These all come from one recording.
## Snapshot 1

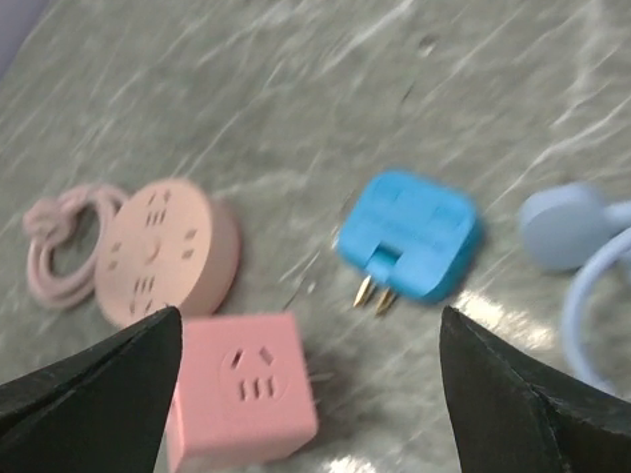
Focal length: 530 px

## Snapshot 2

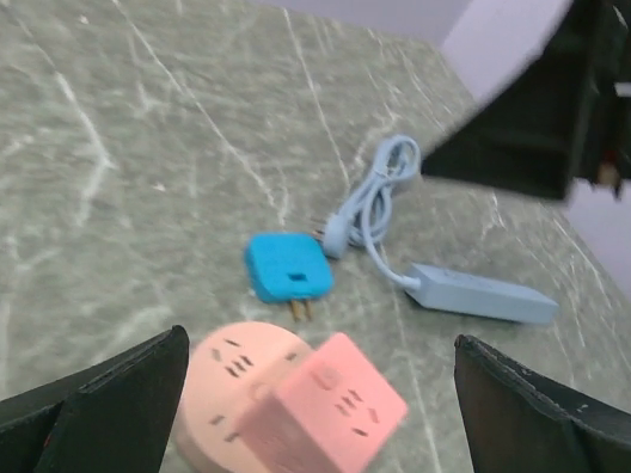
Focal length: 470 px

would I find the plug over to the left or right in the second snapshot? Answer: Right
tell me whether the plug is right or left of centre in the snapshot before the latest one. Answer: Right
